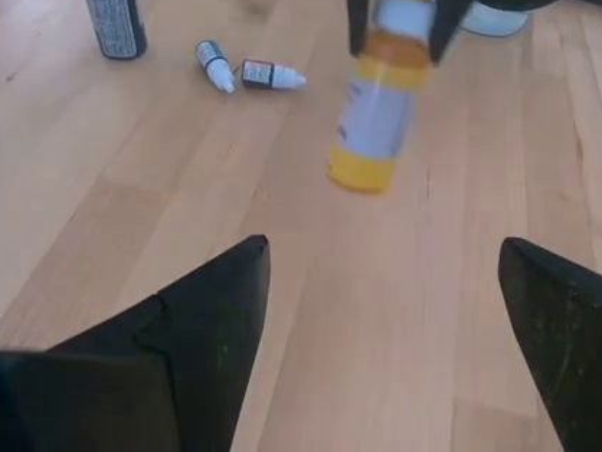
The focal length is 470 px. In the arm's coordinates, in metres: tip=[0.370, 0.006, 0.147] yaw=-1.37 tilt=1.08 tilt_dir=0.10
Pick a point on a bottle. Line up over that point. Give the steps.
Bottle: at (110, 25)
Where the gripper would land: (306, 438)
Offset right in the picture ≈ -0.160 m
Offset up in the picture ≈ 0.250 m
Picture right, in the arm's axes = (cos(yaw), sin(yaw)) = (cos(-1.37), sin(-1.37)) = (0.199, -0.980)
Picture up, in the arm's axes = (-sin(yaw), cos(yaw)) = (0.980, 0.199)
Move = offset right * picture right + offset up * picture up = -0.160 * (0.199, -0.980) + 0.250 * (0.980, 0.199) = (0.213, 0.207) m
New position = tip + move = (0.370, 0.006) + (0.213, 0.207) = (0.583, 0.213) m
Distance to move = sqrt(0.213^2 + 0.207^2) = 0.297 m
Already lined up (within 0.02 m)? 0.297 >= 0.02, so no
